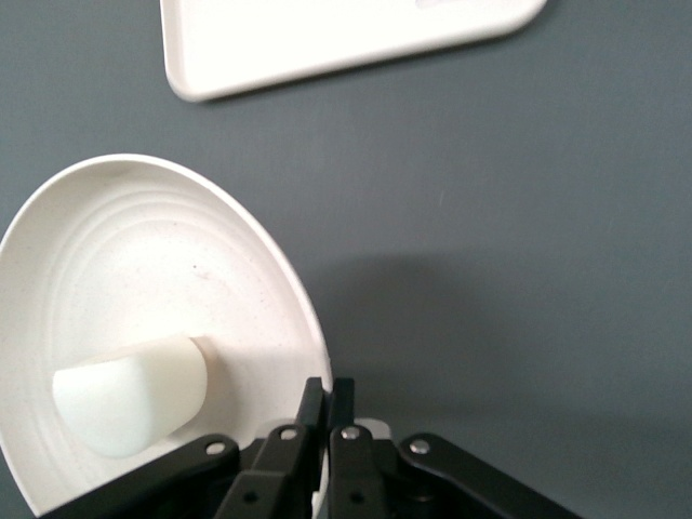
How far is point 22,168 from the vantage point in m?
0.42

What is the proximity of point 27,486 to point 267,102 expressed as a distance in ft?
0.93

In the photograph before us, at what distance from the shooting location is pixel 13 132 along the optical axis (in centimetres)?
42.4

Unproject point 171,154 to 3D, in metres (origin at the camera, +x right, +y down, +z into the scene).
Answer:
(-0.154, -0.093, 0.362)

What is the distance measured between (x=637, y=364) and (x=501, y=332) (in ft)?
0.27

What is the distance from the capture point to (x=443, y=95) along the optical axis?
28.6cm

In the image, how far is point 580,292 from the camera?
26.5 cm

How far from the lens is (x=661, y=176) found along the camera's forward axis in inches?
9.77

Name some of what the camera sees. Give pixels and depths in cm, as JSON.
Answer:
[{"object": "bun", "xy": [130, 395], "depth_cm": 15.7}, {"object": "plate", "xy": [141, 270], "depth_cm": 20.0}]

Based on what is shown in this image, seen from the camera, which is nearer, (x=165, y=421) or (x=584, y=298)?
(x=165, y=421)

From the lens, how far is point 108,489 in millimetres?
97

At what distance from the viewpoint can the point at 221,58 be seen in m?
0.34

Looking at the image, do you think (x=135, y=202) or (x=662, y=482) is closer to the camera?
(x=135, y=202)

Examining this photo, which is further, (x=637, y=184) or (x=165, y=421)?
(x=637, y=184)

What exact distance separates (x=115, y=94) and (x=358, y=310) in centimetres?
29.9

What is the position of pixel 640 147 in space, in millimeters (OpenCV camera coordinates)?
(177, -69, 251)

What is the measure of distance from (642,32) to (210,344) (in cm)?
30.1

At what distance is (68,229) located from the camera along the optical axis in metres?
0.20
